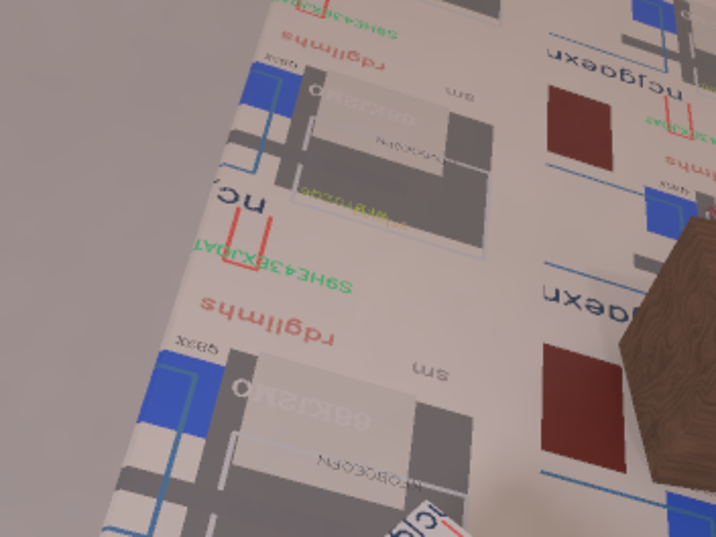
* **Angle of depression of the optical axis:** 39°
